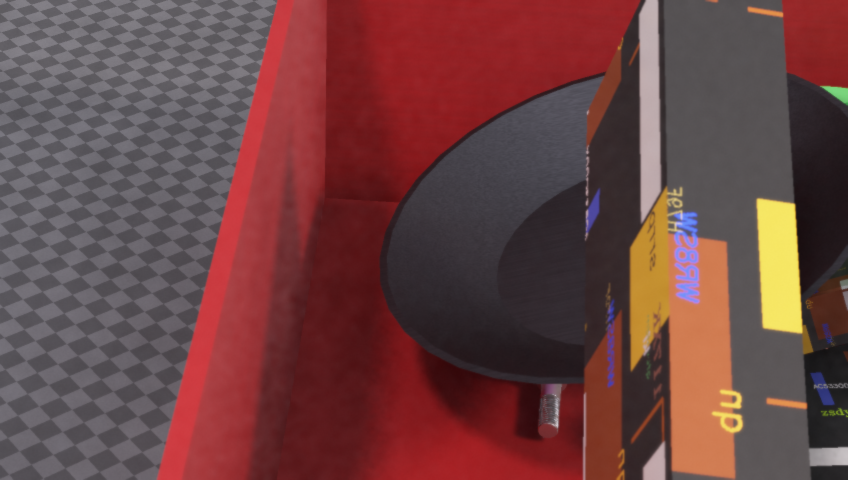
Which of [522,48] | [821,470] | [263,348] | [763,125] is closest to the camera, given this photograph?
[763,125]

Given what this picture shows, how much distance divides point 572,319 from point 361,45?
186 mm

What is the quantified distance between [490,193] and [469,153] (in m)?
0.020

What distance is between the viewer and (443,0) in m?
0.741

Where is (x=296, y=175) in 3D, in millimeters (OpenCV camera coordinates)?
(-48, -24, 653)

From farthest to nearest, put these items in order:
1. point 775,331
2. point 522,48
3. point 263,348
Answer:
1. point 522,48
2. point 263,348
3. point 775,331

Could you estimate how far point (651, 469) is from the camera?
0.466 metres

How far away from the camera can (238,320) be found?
500 mm

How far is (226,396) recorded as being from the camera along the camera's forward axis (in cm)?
48.4

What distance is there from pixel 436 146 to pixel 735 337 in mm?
330

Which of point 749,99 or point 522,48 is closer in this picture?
point 749,99

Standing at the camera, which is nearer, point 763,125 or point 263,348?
point 763,125

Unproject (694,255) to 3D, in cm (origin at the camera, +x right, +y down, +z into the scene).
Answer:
(7.4, 0.4, 48.0)

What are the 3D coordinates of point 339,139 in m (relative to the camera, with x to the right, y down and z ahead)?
(-0.038, -0.045, 0.784)

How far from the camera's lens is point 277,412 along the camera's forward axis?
2.088ft

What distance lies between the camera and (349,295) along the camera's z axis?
2.439 feet

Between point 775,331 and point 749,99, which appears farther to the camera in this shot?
point 749,99

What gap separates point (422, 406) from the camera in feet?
2.254

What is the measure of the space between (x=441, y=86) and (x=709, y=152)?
0.919 feet

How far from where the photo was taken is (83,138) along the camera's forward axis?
33.09 inches

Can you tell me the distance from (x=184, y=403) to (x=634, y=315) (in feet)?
0.467

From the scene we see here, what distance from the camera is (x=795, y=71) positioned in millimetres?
752

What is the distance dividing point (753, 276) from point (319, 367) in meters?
0.263
